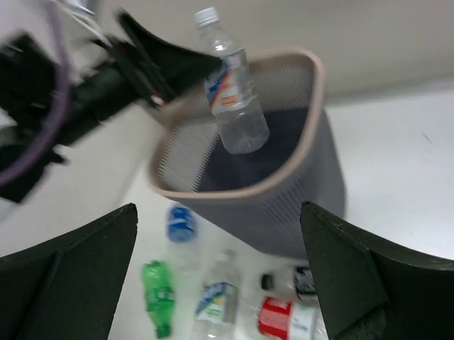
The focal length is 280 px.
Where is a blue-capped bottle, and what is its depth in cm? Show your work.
Location: (183, 255)
Endpoints: (169, 240), (197, 239)
Span in the image = sqrt((197 - 169)^2 + (240 - 239)^2) = 28 px
Real span ≈ 6.6 cm
Distance from the camera = focal length * real span / span in the image = 280 * 6.6 / 28 = 66.0 cm
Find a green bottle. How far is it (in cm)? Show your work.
Location: (159, 299)
Endpoints: (146, 301), (174, 297)
Span in the image = sqrt((174 - 146)^2 + (301 - 297)^2) = 28 px
Real span ≈ 5.9 cm
Distance from the camera = focal length * real span / span in the image = 280 * 5.9 / 28 = 59.0 cm
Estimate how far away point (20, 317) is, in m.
0.066
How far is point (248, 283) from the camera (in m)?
0.556
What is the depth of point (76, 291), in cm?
8.9
